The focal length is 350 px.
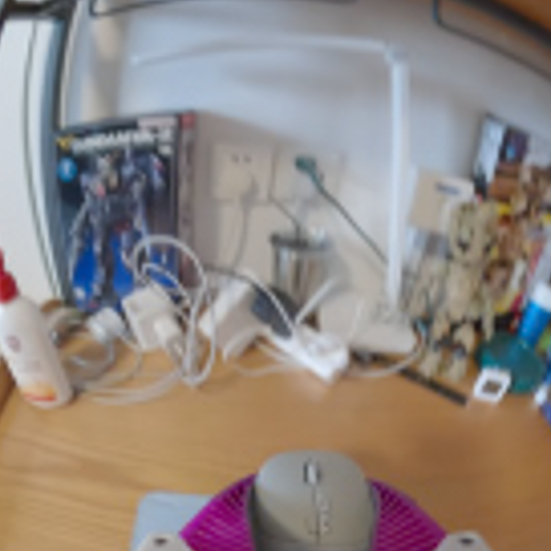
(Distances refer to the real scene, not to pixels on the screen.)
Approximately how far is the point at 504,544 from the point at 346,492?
0.354 m

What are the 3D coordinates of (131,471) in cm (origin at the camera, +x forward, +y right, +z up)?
(33.3, -17.0, -21.2)

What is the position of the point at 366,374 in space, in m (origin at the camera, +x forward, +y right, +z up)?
(0.499, 0.135, -0.145)

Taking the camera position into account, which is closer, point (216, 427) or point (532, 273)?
point (216, 427)

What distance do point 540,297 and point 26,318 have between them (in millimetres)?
785

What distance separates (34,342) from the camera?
0.348m

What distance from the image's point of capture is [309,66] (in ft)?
1.559

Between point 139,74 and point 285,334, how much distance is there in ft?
1.587

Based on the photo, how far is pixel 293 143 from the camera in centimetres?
53.5

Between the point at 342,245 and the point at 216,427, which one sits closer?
the point at 216,427

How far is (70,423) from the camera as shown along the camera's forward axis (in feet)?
1.242

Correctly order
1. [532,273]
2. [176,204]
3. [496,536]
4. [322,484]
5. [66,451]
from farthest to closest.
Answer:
[532,273] → [176,204] → [66,451] → [496,536] → [322,484]

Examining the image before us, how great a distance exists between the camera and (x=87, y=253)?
52.6 centimetres

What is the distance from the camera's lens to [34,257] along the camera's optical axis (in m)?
0.592

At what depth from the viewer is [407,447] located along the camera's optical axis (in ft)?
1.267

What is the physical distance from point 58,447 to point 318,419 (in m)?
0.344

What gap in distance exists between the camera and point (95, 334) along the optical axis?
53.0 cm

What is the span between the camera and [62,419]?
383 millimetres

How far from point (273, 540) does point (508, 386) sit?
0.534m

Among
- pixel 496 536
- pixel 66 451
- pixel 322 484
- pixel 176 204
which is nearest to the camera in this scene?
pixel 322 484

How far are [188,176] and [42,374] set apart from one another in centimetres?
34.8

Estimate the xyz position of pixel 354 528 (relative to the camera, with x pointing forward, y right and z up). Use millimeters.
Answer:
(98, 26, -86)
